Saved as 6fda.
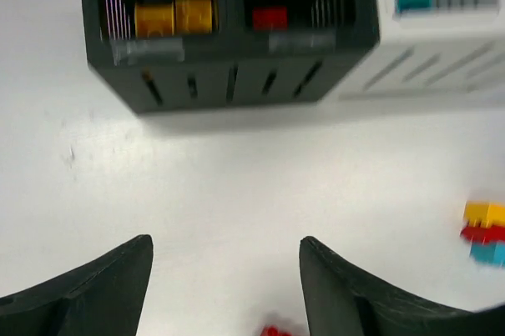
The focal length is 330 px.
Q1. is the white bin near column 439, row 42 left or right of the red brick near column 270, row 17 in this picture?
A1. right

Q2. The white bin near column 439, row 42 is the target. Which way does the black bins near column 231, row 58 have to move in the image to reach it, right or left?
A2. right

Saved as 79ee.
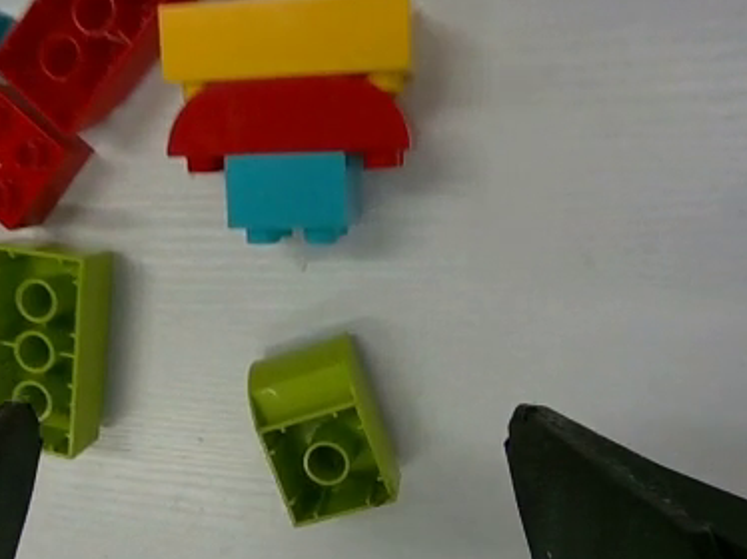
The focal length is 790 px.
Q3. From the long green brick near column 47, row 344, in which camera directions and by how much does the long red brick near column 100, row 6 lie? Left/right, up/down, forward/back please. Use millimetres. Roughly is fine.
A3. 21 to the right, 92 up, 22 back

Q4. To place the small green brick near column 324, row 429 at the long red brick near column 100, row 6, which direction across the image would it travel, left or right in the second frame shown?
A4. left

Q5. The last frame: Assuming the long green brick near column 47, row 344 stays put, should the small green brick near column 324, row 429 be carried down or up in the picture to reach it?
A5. up

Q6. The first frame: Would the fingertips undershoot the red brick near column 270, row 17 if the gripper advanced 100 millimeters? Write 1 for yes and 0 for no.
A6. 1

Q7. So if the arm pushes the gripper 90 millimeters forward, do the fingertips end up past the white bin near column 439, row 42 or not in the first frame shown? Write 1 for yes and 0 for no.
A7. 0

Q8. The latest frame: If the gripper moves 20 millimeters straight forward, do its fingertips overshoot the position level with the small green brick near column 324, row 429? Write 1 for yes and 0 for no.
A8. 0

